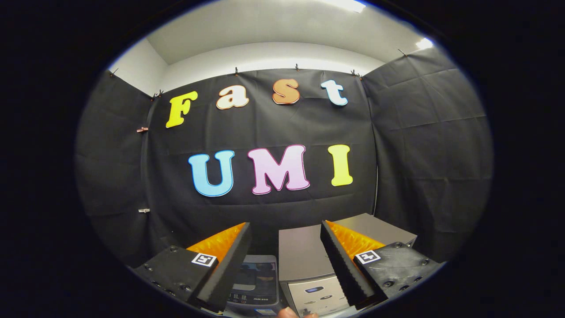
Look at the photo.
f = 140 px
[INFO] d(pixel <378, 107>, the black cloth booth wall seen at <282, 133>): 51 centimetres
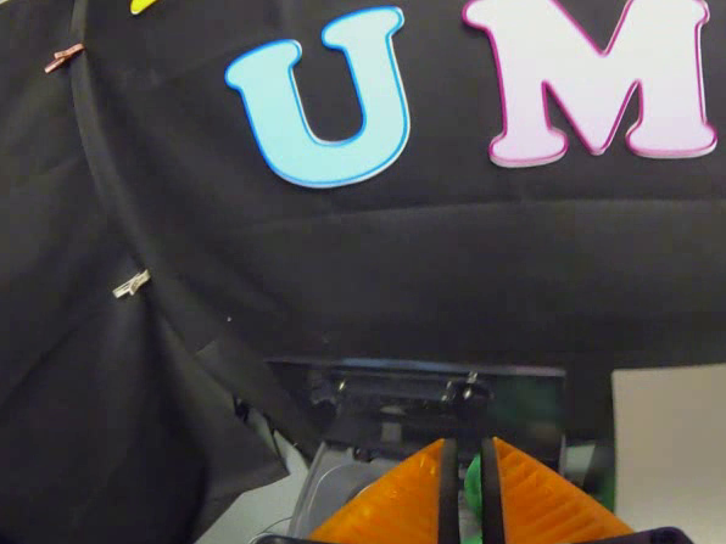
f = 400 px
[INFO] d(the washing machine seen at <342, 488>, pixel <697, 195>): 78 centimetres
